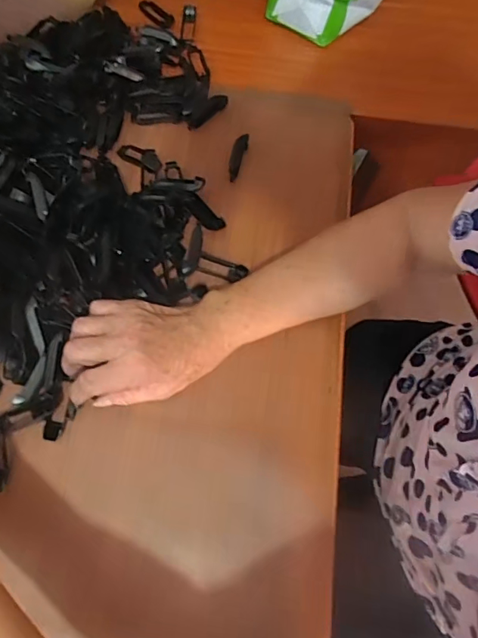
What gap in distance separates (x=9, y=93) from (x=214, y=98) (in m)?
0.219

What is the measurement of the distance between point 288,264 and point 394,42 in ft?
1.292

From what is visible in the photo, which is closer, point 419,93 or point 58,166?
point 58,166

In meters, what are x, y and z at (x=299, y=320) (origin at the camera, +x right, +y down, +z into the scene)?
(0.048, -0.003, 0.426)

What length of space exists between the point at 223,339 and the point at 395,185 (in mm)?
462

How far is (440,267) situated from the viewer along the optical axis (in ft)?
1.426

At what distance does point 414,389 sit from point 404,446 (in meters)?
0.063

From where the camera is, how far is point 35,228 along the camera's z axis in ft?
1.316

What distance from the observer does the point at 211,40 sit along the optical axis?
1.830 feet

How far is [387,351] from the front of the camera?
617mm

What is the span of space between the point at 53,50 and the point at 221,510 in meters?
0.489

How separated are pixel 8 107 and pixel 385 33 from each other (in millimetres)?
486

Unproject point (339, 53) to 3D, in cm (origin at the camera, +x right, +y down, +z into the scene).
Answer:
(12.0, -34.1, 58.2)

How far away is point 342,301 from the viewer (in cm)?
43.6

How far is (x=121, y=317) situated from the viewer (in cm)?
38.0

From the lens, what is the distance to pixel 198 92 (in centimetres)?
51.9

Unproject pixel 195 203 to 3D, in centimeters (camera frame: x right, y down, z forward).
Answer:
(-4.8, -11.9, 45.4)

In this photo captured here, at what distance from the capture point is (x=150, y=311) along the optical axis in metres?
0.396

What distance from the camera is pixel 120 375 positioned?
36.4 centimetres
